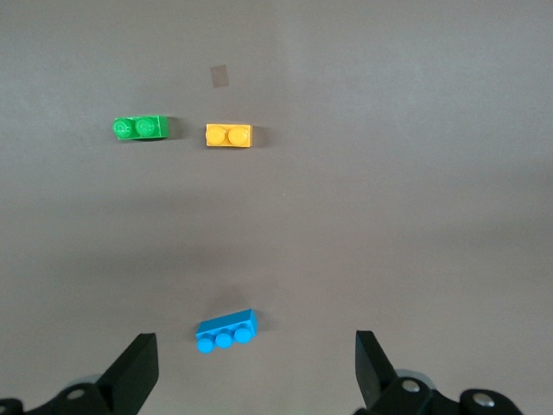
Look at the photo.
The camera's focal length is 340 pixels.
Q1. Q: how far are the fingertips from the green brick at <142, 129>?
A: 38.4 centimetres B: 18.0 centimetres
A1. A

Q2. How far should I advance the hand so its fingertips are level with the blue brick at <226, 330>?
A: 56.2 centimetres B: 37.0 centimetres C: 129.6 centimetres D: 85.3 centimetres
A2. B

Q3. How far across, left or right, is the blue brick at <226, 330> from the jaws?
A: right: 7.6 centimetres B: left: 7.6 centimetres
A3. B

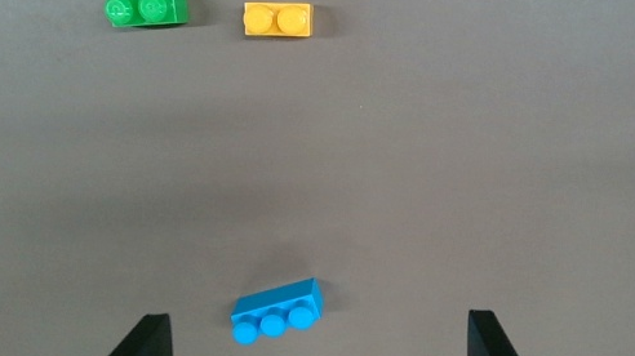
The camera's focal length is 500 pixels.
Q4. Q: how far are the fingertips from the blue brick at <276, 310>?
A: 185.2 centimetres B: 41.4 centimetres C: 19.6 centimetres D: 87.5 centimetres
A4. B

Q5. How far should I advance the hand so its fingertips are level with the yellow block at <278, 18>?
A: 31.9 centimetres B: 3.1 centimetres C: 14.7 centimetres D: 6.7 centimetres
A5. A

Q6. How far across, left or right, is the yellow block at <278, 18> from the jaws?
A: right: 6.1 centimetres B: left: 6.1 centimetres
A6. B

